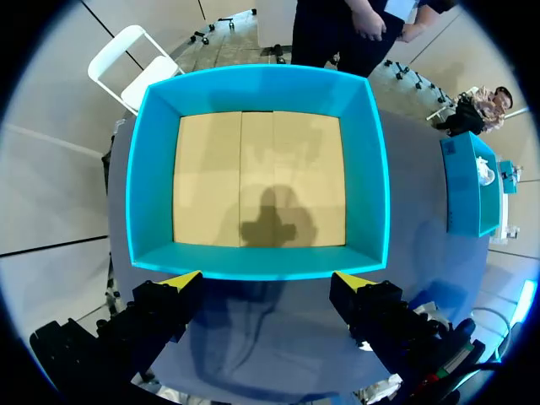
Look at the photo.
1. Measure how far the surface at column 207, row 143 and the surface at column 227, row 116 are from each other.
A. 13.1 centimetres B. 23.3 centimetres C. 7.4 centimetres D. 41.4 centimetres
C.
2. distance from camera to the surface at column 299, row 340?
A. 18.1 centimetres B. 9.6 centimetres C. 34.2 centimetres D. 64.6 centimetres
C.
3. Find which of the surface at column 391, row 117 and the surface at column 158, row 186 lies farther from the camera.
A. the surface at column 391, row 117 B. the surface at column 158, row 186
A.
4. What distance separates the surface at column 246, row 188 from the camera?
A. 10.3 centimetres B. 5.6 centimetres C. 34.0 centimetres D. 18.7 centimetres
C.
5. Checking: how far is the surface at column 227, row 116 from my camera right now?
A. 139.3 centimetres B. 283.2 centimetres C. 68.5 centimetres D. 33.7 centimetres
D.
